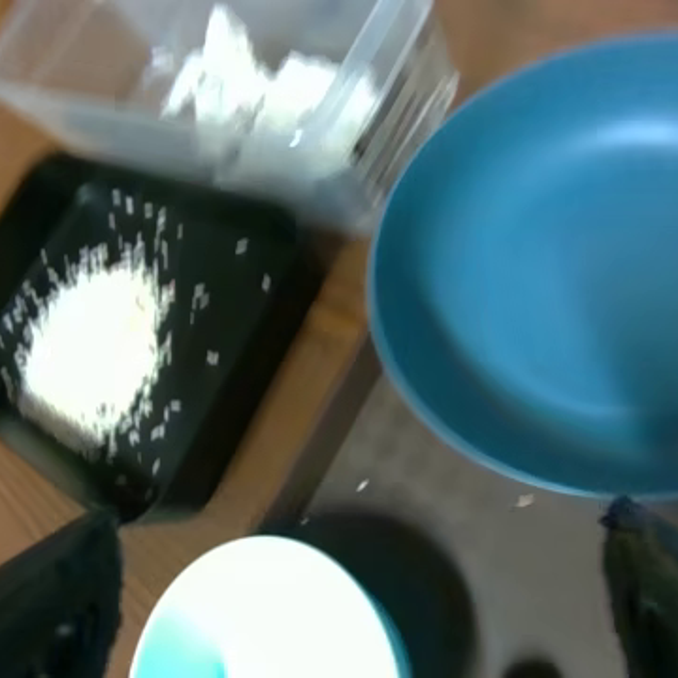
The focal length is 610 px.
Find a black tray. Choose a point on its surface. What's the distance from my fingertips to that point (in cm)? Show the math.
Where the fingertips would meet: pixel (348, 560), depth: about 9.5 cm
Black tray: pixel (102, 481), depth: about 35.3 cm
Ahead = object depth - fingertip depth = 35.3 - 9.5 = 25.8 cm
Right of the fingertips: about -14.3 cm
Down from the fingertips: about 4.9 cm
Straight-line distance = sqrt(ahead^2 + right^2 + down^2) = sqrt(25.8^2 + (-14.3)^2 + 4.9^2) = 29.9 cm
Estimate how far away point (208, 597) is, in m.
0.260
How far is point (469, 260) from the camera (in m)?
0.298
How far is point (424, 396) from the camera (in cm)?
24.4
